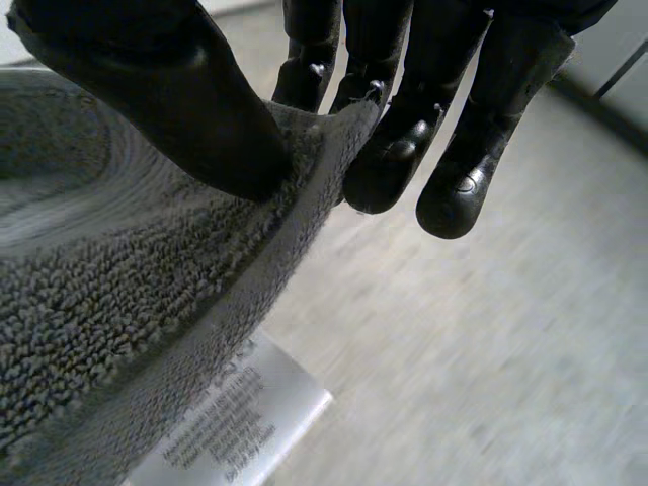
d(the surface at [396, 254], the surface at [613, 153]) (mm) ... 698
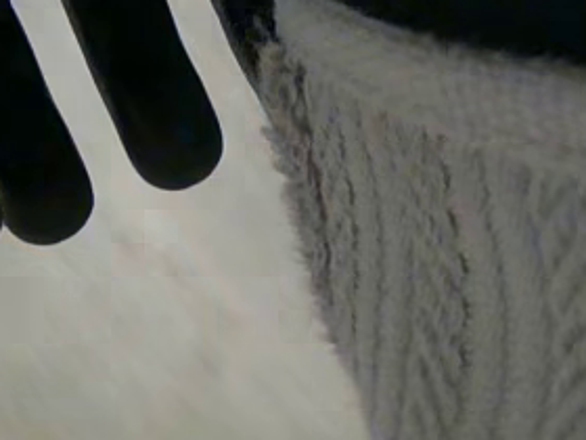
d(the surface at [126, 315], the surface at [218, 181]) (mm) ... 144
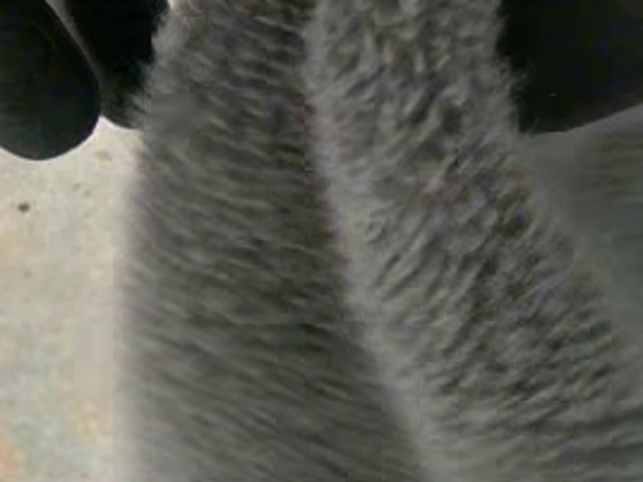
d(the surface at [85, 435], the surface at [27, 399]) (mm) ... 46
